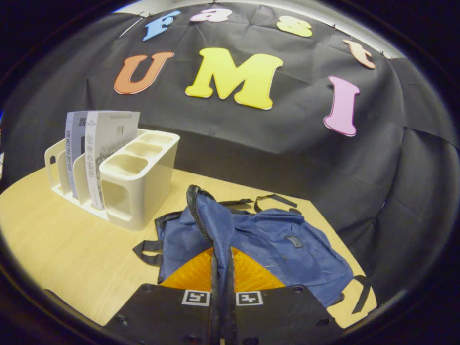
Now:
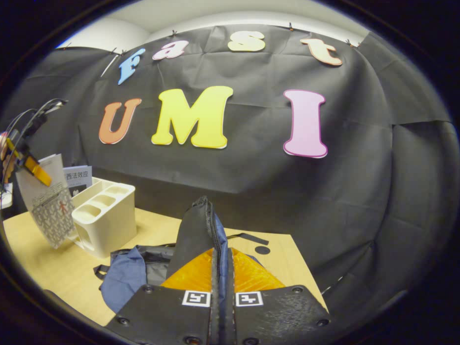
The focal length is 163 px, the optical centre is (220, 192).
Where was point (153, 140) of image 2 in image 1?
[188, 92]
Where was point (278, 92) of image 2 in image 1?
[321, 74]
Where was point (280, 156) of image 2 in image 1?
[319, 127]
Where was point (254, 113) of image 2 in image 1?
[299, 86]
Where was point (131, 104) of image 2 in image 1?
[160, 57]
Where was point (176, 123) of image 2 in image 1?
[218, 78]
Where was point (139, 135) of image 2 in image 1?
[169, 86]
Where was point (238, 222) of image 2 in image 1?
[270, 181]
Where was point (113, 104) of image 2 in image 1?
[136, 56]
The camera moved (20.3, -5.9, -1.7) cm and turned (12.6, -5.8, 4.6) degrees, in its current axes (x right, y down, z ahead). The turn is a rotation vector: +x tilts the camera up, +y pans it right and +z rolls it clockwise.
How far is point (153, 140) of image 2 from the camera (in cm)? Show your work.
Match in image 1: (188, 92)
Lens distortion: too large to triangulate
Depth ≈ 66.8 cm
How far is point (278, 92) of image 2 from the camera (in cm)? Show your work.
Match in image 1: (321, 74)
Lens distortion: too large to triangulate
Depth ≈ 49.2 cm
